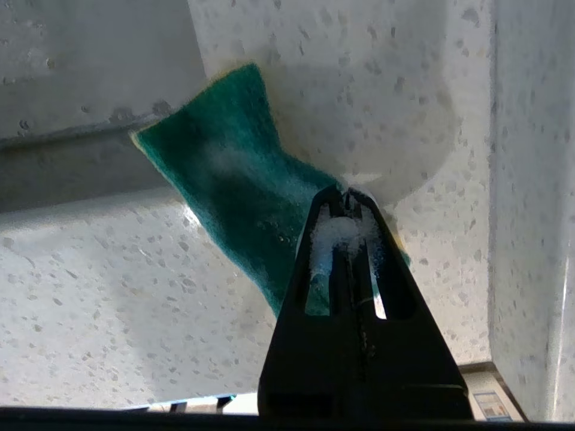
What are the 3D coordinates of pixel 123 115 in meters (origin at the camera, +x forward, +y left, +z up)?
(0.360, 0.150, 0.092)

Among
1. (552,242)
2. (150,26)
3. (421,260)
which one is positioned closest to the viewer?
(552,242)

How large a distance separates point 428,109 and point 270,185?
0.061 m

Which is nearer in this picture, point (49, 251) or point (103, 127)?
point (49, 251)

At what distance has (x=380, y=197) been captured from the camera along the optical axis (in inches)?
5.67

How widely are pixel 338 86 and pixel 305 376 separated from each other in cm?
9.7

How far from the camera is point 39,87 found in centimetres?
34.5

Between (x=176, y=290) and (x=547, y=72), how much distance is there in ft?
0.482

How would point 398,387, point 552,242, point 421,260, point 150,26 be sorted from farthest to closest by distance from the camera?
point 150,26, point 421,260, point 552,242, point 398,387

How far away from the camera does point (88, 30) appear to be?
0.334 meters

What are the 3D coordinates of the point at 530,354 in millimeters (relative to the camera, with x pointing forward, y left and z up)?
(131, -86, -49)

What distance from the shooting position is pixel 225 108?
4.74 inches

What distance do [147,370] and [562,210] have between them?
0.166m

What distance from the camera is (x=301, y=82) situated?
0.431 feet

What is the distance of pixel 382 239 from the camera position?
10.3 centimetres

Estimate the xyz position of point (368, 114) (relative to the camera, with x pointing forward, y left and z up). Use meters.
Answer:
(0.133, -0.028, 0.035)

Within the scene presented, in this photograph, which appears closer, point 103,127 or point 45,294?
point 45,294

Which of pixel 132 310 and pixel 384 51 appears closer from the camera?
pixel 384 51

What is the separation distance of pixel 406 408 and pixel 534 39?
4.42 inches

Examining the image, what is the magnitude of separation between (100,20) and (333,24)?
11.63 inches

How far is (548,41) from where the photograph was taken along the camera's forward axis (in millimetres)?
106

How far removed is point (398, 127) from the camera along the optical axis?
0.134 meters

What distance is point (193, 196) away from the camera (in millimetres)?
126
